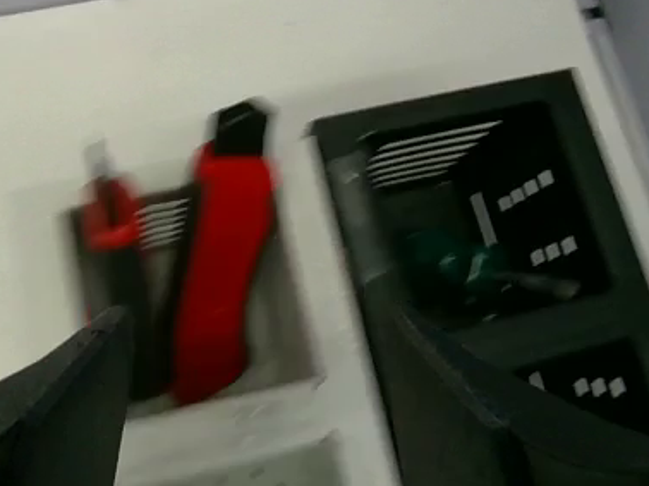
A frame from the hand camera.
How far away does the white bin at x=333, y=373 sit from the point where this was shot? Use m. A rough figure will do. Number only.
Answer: 0.23
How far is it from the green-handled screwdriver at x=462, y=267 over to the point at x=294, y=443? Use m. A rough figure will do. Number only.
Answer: 0.12
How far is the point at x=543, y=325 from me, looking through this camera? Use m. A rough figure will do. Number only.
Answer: 0.24
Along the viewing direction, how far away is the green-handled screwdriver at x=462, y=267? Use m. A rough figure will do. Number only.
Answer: 0.30
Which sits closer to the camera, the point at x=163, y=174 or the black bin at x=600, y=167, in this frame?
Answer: black bin at x=600, y=167
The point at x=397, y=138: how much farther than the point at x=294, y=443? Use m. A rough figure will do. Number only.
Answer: 0.04
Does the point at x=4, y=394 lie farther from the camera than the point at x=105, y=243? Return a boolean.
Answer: false
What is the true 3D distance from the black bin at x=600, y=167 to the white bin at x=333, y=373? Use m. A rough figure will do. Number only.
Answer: 0.13
